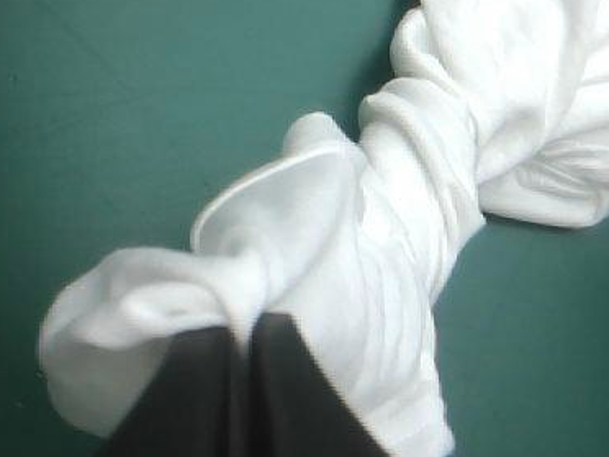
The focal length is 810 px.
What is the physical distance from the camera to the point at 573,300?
40.6 centimetres

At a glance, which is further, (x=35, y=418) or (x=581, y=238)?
(x=581, y=238)

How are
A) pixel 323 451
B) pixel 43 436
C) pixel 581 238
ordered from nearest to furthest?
1. pixel 323 451
2. pixel 43 436
3. pixel 581 238

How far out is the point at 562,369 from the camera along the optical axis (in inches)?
15.68

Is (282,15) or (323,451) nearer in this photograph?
(323,451)

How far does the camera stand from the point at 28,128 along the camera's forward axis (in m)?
0.351

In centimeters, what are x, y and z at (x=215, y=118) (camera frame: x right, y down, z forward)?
(-4.2, -5.1, 37.4)

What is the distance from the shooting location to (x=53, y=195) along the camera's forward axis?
1.146ft

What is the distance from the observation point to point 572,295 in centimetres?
40.6

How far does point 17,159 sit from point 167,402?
28.4 centimetres

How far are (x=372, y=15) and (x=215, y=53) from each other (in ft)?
0.274

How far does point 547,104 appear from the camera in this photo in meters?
0.360

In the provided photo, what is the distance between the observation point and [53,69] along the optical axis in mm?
357

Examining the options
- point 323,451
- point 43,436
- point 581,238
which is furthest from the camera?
point 581,238

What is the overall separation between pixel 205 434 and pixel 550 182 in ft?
1.096

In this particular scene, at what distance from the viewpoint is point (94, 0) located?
36.7cm

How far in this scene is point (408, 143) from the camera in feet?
1.078

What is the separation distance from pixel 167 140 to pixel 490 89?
14.4 cm

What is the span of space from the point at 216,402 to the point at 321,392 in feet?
0.039

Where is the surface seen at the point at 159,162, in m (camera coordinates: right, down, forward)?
(-0.066, -0.030, 0.364)

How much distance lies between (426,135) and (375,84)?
81mm

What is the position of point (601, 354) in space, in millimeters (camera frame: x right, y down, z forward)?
(139, 58, 405)
